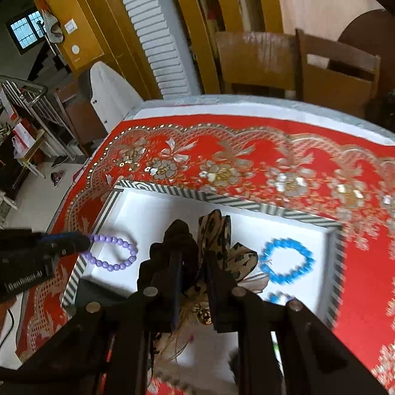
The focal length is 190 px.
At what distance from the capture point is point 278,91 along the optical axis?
71.6 cm

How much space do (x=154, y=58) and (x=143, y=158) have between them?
814 millimetres

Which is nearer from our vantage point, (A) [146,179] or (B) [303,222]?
(B) [303,222]

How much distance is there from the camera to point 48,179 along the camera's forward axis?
188.1 cm

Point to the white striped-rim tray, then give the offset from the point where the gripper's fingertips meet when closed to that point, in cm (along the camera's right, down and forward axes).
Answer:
(266, 209), offset (8.8, -2.9, 8.9)

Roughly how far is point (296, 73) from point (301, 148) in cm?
57.1

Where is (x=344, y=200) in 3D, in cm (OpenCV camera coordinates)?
(23.0, 0.0, 22.2)

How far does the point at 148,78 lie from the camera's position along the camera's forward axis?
90.2 centimetres

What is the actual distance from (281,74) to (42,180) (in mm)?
2843

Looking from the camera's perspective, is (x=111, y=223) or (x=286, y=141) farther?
(x=286, y=141)

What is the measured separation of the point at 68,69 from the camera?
211.1cm

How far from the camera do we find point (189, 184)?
298mm

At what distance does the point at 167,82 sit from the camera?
3.013 feet

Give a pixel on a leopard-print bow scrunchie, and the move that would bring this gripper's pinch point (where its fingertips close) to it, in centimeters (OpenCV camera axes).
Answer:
[220,240], offset (1.9, -1.5, -0.8)

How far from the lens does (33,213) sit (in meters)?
1.625

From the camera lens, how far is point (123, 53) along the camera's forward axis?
0.723m

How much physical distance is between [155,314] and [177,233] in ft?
0.270

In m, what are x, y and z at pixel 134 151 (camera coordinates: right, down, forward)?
(-0.134, -0.102, 0.380)

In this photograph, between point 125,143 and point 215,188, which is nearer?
point 215,188
